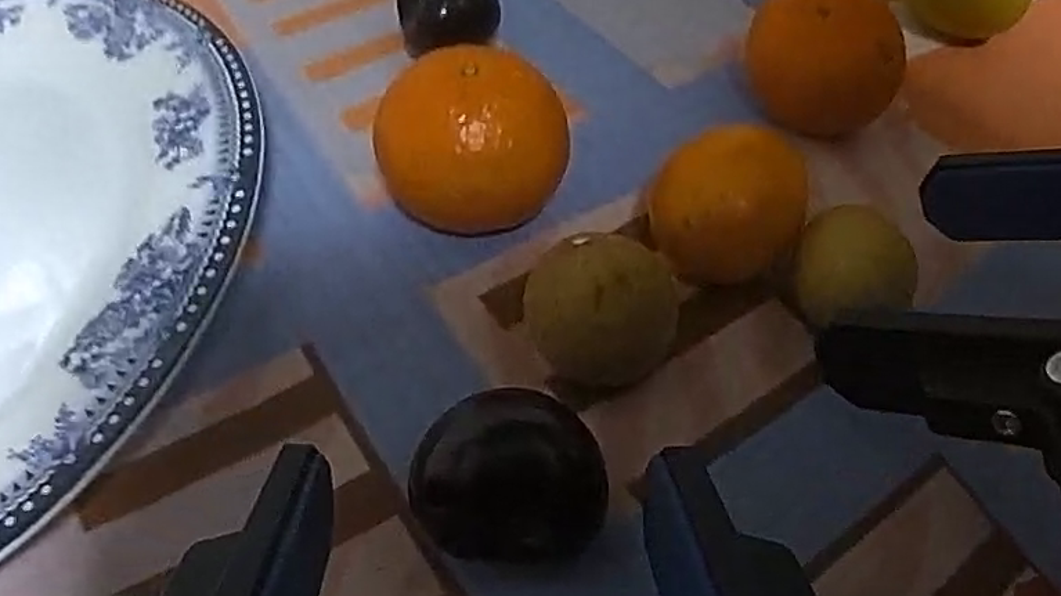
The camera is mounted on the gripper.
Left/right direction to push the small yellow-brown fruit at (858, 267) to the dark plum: left.
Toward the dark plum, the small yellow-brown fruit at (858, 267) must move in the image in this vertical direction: down.
